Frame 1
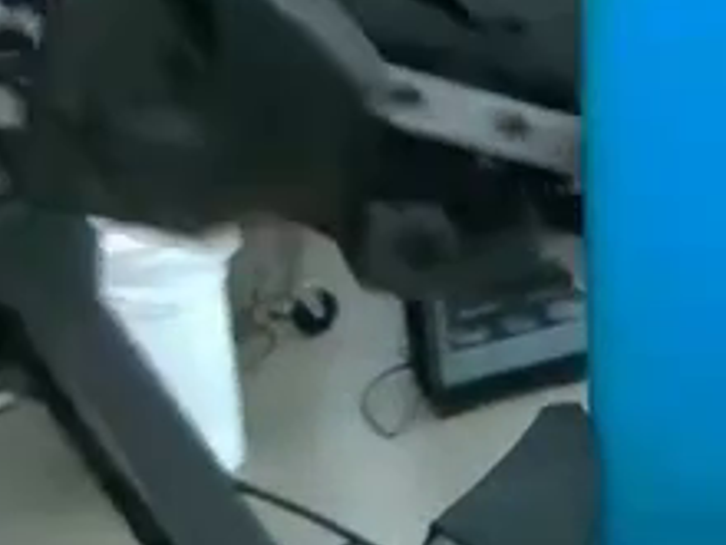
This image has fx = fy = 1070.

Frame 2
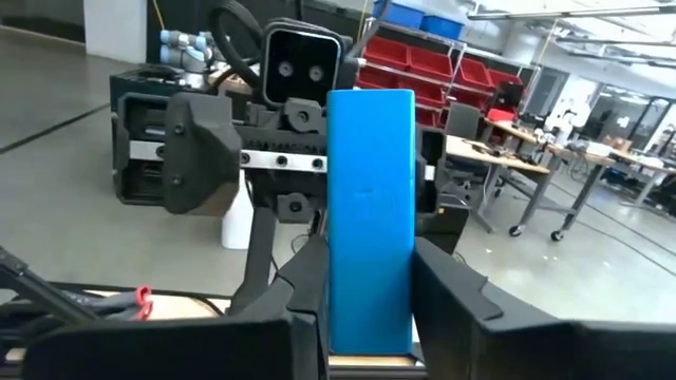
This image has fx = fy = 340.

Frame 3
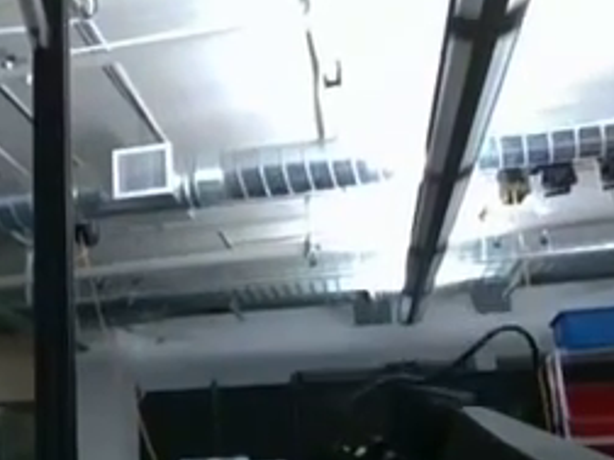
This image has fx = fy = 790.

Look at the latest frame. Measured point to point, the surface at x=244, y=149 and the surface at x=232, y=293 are 1.506 m apart.
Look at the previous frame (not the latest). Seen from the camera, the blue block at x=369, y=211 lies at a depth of 0.096 m.
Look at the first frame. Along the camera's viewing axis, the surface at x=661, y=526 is 0.091 m out.
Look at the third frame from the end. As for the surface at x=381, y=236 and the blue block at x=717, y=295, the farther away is the surface at x=381, y=236.
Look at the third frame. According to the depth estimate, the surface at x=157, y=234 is 4.983 m from the camera.
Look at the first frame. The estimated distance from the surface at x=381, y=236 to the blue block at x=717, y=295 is 0.117 m.
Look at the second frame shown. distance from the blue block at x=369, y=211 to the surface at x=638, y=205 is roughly 7.356 m
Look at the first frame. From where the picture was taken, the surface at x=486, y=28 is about 0.197 m away.
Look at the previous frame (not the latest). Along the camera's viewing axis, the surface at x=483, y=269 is 2.820 m out.
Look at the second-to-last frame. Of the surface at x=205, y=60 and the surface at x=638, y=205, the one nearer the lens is the surface at x=205, y=60.
